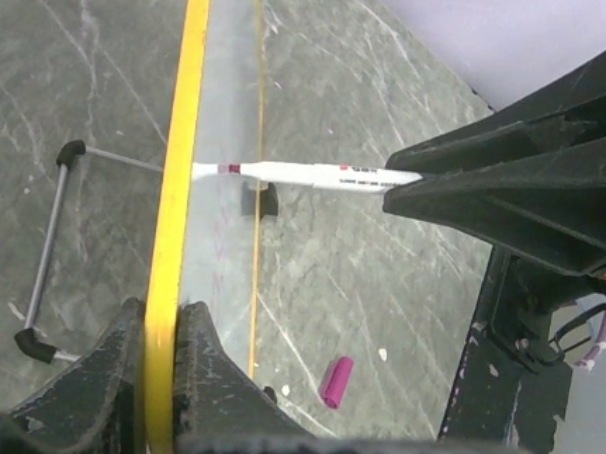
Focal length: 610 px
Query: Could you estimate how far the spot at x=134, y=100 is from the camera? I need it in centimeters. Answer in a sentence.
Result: From the viewpoint of this photo, the spot at x=134, y=100 is 46.6 centimetres away.
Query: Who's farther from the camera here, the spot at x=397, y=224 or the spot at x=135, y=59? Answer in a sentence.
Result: Ranking the spot at x=397, y=224 and the spot at x=135, y=59 by depth, the farther comes out as the spot at x=397, y=224.
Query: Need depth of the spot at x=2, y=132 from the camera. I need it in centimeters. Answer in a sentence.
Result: The spot at x=2, y=132 is at a depth of 38.2 centimetres.
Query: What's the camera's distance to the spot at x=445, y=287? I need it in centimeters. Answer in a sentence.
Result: Along the camera's viewing axis, the spot at x=445, y=287 is 59.6 centimetres out.
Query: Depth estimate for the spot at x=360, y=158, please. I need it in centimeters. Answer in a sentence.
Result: In this image, the depth of the spot at x=360, y=158 is roughly 60.8 centimetres.
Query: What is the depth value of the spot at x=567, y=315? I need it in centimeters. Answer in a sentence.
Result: As far as I can tell, the spot at x=567, y=315 is 68.2 centimetres from the camera.
